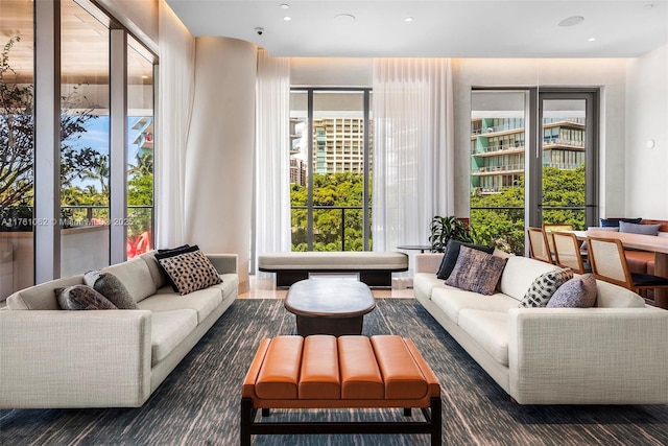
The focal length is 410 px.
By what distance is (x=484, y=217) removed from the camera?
21.5ft

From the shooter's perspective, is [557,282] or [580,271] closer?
[557,282]

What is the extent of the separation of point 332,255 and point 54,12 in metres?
3.73

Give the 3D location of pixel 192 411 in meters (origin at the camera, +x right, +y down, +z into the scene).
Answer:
(-0.78, 1.04, 2.26)

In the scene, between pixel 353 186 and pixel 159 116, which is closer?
pixel 159 116

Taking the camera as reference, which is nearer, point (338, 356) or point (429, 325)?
point (338, 356)

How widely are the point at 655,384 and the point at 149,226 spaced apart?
4.83 metres

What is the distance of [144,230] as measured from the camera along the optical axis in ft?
15.7

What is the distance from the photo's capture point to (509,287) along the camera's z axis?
355 cm

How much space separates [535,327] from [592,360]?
1.14 feet

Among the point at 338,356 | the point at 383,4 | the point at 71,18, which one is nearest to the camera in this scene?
the point at 338,356

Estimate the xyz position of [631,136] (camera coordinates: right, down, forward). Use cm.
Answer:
(446, -130, 611)

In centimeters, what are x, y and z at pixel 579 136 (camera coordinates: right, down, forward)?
(389, -137, 645)

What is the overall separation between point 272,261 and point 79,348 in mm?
3309

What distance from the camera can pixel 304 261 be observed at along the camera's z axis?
17.7ft

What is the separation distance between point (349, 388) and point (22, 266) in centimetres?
268

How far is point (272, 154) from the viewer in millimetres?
6078

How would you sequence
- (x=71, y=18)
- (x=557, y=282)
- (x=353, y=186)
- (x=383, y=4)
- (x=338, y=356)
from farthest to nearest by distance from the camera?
(x=353, y=186) → (x=383, y=4) → (x=71, y=18) → (x=557, y=282) → (x=338, y=356)

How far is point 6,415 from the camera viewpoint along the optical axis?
7.22 feet

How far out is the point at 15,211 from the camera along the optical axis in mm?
2895

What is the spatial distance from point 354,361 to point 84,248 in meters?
2.97

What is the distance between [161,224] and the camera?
14.5 feet

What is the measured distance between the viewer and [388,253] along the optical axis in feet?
18.1
